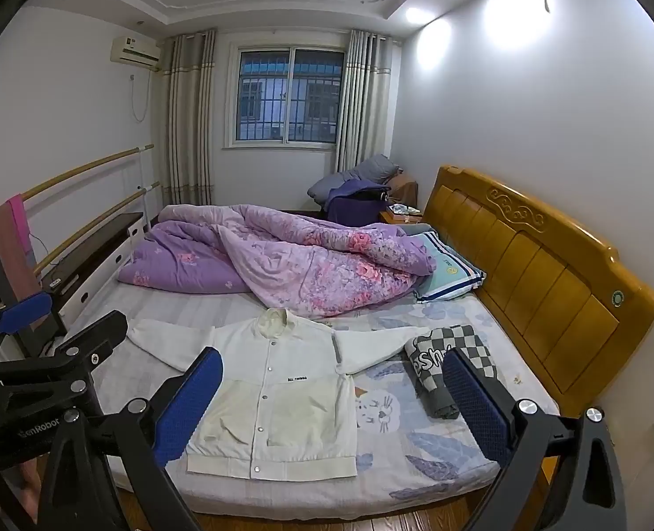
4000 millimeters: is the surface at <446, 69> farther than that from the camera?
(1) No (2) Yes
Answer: 1
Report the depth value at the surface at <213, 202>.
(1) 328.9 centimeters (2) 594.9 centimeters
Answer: 1
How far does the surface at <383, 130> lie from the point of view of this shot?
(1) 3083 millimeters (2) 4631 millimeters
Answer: 1
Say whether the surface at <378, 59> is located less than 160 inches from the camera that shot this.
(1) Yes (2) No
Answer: 1
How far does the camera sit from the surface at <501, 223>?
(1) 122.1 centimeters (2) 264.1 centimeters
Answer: 1
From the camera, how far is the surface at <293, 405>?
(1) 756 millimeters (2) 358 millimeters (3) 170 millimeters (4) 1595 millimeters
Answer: 1
